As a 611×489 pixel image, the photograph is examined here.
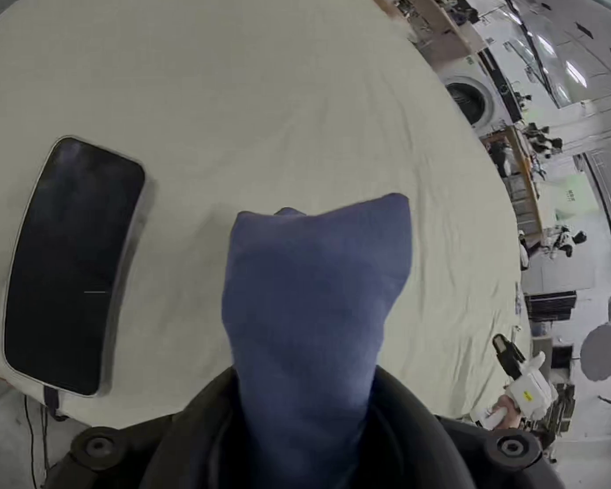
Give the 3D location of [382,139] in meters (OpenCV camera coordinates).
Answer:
(0.120, -0.164, 0.359)

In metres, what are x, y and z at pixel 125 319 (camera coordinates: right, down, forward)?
(-0.123, 0.052, 0.139)

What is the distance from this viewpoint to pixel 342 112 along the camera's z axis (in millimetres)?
309

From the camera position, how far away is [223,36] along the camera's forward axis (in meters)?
0.210

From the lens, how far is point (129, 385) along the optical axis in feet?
0.428

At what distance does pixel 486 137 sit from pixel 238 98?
1949 mm

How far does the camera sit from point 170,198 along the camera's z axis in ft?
0.561

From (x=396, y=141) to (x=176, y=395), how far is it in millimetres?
449

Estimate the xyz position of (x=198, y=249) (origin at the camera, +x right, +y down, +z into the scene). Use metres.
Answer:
(-0.081, 0.004, 0.180)

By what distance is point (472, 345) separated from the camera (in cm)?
52.4

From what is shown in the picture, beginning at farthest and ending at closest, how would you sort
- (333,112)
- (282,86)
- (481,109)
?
(481,109)
(333,112)
(282,86)

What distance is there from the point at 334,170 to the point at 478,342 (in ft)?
2.059

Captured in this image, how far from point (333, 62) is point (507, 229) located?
118.2 cm

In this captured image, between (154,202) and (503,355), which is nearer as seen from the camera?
(154,202)

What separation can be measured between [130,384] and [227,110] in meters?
0.243

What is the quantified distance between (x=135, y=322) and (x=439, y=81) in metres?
1.134

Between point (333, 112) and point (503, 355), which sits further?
point (503, 355)

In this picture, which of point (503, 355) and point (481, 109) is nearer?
point (503, 355)

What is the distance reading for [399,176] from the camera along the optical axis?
1.221ft

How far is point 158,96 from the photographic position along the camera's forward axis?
167 millimetres

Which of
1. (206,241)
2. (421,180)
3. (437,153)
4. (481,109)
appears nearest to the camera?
(206,241)

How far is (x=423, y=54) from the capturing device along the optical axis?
47.82 inches

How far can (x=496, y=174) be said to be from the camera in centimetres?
103.9
